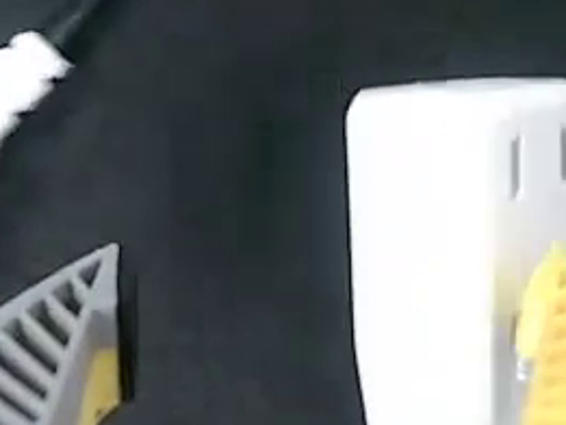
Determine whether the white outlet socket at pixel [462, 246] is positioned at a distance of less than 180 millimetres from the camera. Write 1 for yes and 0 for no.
1
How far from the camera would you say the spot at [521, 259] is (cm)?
12.8 centimetres
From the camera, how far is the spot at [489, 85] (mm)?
137 millimetres
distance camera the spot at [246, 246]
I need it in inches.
6.0 inches
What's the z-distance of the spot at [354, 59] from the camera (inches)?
6.0 inches
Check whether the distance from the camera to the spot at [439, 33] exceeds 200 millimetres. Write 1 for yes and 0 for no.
0
